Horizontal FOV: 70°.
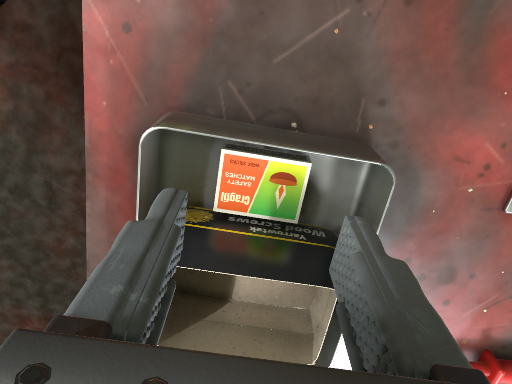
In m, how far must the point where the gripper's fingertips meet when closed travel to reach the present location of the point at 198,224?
0.07

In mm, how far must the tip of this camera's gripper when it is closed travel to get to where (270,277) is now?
45

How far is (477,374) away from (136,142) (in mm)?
196

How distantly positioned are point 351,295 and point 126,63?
16.6cm

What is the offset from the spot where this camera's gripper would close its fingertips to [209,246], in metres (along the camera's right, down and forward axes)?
(-0.028, 0.013, 0.045)

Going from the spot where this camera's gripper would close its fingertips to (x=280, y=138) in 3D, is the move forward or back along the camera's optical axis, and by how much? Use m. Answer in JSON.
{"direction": "forward", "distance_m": 0.036}

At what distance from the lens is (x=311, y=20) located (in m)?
0.19

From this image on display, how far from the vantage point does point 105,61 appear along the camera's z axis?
20.0cm

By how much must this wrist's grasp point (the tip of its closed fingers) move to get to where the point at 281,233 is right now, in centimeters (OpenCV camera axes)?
(1.3, 0.8, 6.4)

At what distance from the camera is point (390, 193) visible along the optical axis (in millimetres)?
187

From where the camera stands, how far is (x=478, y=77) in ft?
0.66

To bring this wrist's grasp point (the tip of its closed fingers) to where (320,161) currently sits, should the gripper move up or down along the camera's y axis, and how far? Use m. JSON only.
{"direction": "up", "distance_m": 0.035}

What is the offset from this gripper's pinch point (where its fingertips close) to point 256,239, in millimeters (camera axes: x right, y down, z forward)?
(-2, 10, 55)

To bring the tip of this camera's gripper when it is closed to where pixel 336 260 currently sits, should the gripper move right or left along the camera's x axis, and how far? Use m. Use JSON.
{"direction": "right", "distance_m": 0.031}

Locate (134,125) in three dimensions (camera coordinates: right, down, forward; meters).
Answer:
(-0.071, -0.039, 0.214)

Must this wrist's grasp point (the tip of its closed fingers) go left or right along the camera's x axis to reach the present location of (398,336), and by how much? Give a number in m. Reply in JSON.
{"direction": "right", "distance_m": 0.033}

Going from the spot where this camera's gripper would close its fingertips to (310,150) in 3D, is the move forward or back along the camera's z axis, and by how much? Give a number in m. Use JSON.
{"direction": "forward", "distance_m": 0.026}

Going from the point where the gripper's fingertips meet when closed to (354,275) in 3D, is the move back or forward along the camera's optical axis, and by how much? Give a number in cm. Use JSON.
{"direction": "back", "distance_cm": 2.7}

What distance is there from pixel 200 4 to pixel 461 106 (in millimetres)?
155

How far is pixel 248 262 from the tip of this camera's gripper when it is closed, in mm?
46
